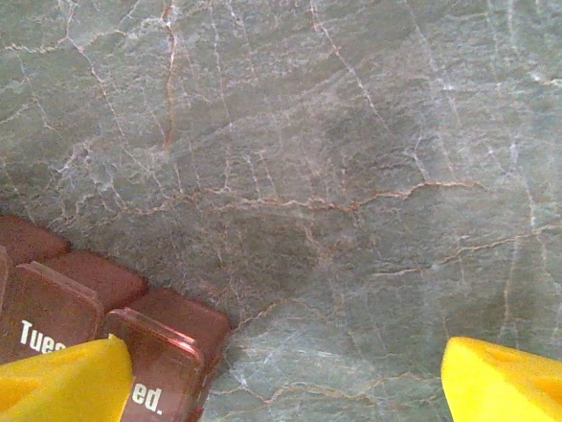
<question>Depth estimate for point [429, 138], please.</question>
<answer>0.089 meters</answer>
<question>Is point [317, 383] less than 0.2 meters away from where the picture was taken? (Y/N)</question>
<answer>Y</answer>
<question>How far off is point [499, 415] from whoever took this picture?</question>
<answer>0.069 meters</answer>
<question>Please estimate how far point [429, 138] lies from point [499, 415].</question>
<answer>0.060 meters</answer>
